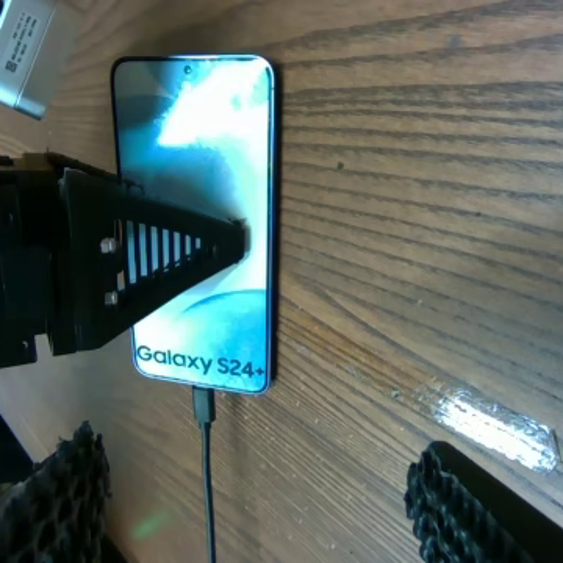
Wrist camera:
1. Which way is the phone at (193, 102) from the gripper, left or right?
left
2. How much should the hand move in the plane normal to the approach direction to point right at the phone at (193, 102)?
3.7 cm to the left, then 4.9 cm up
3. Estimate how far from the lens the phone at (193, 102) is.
22.6 cm
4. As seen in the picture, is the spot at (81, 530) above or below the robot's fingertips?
below
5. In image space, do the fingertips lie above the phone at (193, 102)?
no
